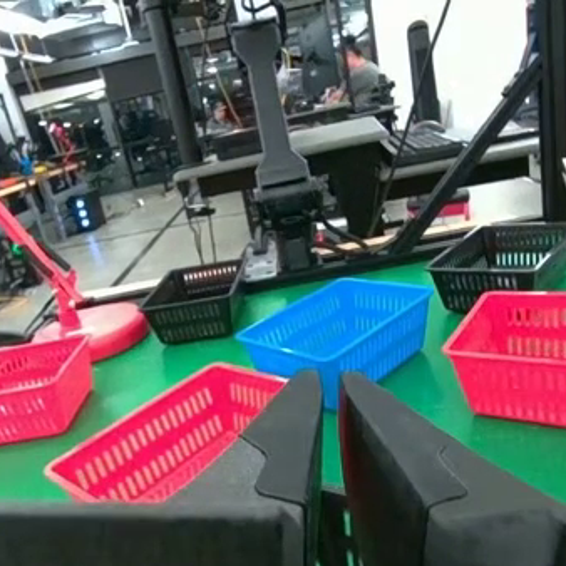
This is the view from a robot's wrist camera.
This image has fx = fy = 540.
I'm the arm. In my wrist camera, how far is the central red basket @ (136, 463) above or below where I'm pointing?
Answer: Moving 17.4 centimetres down aligns it.
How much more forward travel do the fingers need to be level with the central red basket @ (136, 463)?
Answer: About 21.8 centimetres along the axis.
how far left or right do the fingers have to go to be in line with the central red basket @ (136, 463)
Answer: Roughly 10.8 centimetres left.
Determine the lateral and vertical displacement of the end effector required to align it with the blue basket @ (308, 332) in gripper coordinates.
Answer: Shift 1.9 centimetres right and 14.7 centimetres down.
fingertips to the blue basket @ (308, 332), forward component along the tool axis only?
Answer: Still 38.9 centimetres.
